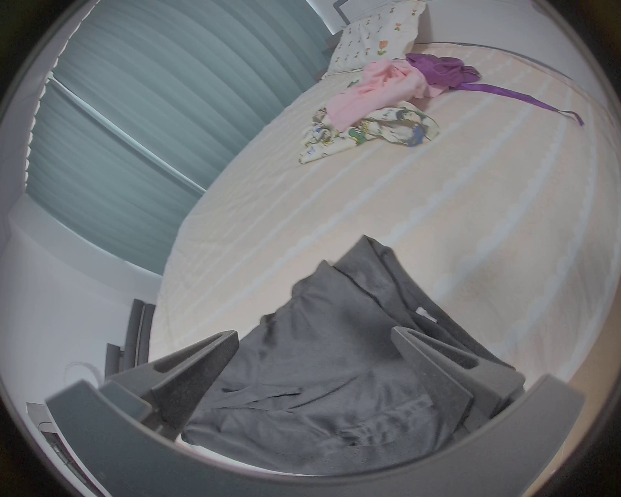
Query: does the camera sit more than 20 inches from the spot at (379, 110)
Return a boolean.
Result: False
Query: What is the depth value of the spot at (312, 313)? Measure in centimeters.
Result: About 18.4 centimeters.
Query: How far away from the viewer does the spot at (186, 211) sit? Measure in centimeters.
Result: About 148.5 centimeters.
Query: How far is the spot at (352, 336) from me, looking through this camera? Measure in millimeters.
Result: About 146 millimeters.
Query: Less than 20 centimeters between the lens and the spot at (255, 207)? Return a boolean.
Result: False
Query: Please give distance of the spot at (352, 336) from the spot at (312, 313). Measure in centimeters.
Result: About 5.4 centimeters.
